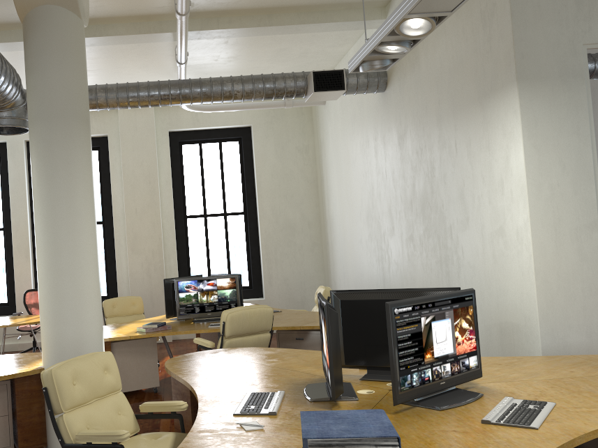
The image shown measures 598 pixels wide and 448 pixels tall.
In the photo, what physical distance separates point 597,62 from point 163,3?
17.8ft

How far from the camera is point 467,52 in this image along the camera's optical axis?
5953mm

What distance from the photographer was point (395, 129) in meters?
7.81

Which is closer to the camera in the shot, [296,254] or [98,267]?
[98,267]

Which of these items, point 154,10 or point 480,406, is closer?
point 480,406

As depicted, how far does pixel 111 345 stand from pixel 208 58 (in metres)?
4.53

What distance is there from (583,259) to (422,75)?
2.67 m

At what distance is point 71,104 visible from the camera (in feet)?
15.9

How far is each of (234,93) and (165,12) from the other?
4.16 ft

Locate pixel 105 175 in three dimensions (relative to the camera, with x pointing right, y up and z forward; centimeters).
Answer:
(-367, 93, 1141)

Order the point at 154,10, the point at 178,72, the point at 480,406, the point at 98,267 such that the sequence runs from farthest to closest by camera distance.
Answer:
the point at 178,72, the point at 154,10, the point at 98,267, the point at 480,406

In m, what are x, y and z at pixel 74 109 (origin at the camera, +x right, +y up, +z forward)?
(-1.83, 0.95, 4.87)

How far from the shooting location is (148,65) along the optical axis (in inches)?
354

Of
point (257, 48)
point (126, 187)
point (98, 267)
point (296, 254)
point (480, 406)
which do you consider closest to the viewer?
point (480, 406)

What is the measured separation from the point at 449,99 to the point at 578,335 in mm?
2468

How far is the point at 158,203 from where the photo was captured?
11163 millimetres

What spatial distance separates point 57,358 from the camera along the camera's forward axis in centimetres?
470

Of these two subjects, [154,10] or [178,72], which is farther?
[178,72]

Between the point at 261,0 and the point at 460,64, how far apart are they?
243cm

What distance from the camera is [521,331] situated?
5.39m

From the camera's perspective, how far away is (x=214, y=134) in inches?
466

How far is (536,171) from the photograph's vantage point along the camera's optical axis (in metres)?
5.21

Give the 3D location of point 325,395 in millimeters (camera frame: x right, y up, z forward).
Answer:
(141, -956, 3516)
